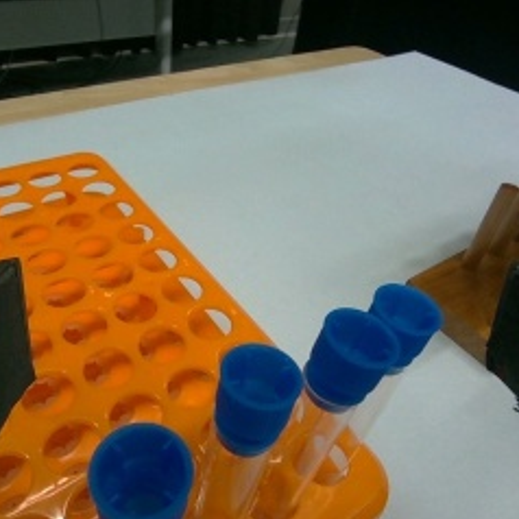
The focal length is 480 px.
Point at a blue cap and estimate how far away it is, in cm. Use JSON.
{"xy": [260, 384], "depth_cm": 9.1}
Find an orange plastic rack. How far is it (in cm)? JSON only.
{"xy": [138, 321], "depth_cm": 20.3}
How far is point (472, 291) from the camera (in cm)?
27.6
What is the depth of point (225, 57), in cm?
244.5
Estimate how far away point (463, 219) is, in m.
0.359
